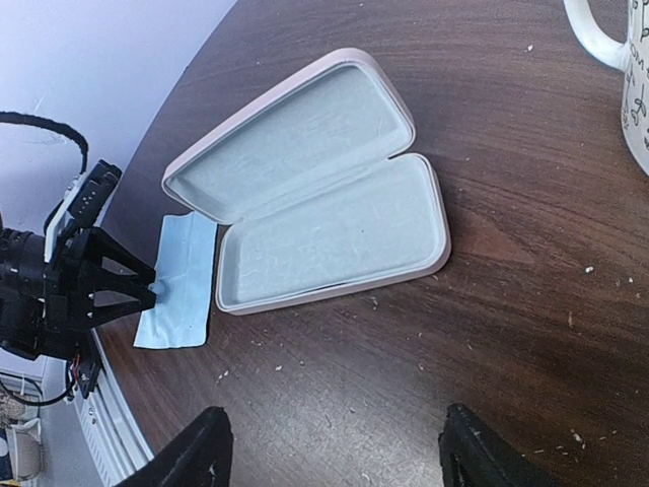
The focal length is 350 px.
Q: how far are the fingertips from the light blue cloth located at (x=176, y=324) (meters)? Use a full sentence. The distance separating the light blue cloth located at (x=176, y=324) from the fingertips is 0.233 m.
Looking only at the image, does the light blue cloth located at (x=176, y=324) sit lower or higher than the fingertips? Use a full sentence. In the image, the light blue cloth located at (x=176, y=324) appears higher than the fingertips.
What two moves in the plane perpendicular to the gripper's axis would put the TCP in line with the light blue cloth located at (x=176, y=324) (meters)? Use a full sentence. Aligning the claw with the light blue cloth located at (x=176, y=324) in the gripper's own frame takes 0.138 m left and 0.092 m down.
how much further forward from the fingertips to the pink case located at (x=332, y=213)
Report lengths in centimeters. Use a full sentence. In the gripper's forward direction, the gap from the tips to the pink case located at (x=332, y=213) measures 14.5 cm.
